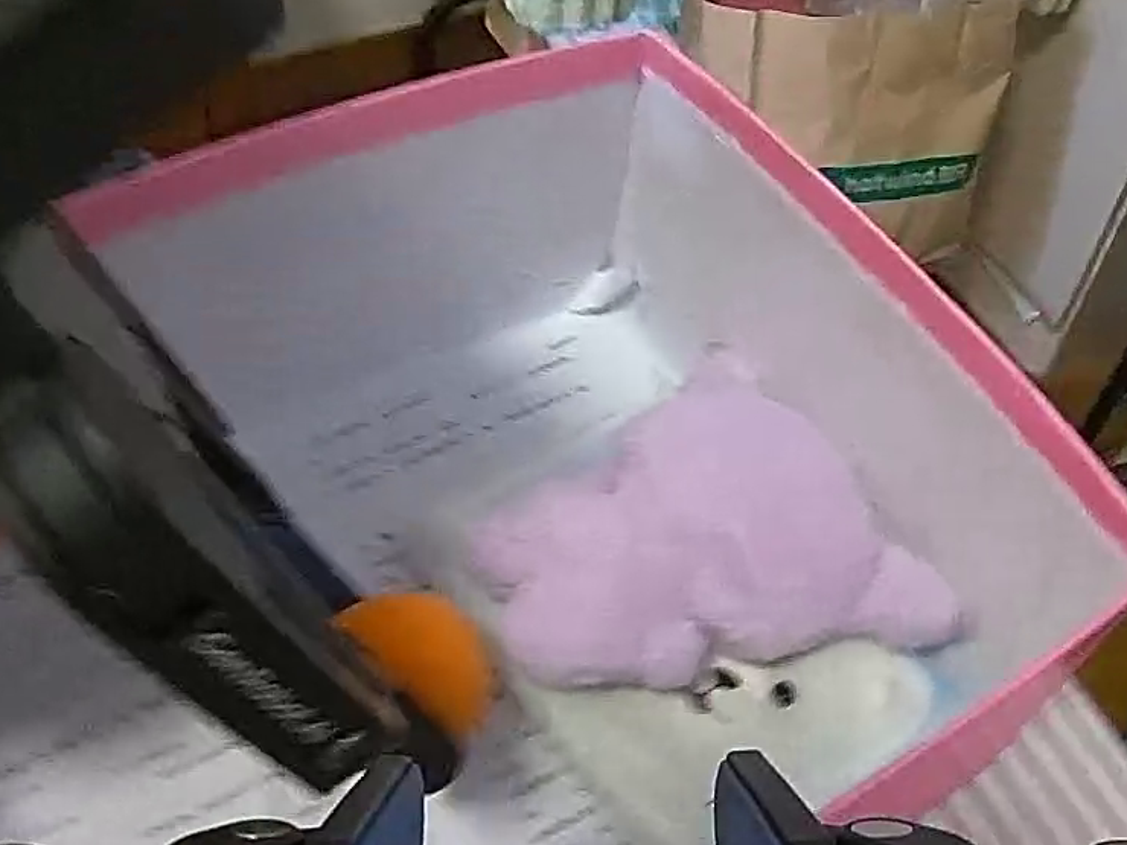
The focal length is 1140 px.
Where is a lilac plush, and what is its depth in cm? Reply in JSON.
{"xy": [725, 535], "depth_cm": 26.7}
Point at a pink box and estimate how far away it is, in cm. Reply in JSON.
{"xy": [539, 239], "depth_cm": 33.5}
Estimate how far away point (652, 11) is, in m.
1.04
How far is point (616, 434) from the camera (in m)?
0.34
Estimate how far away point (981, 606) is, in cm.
26.2
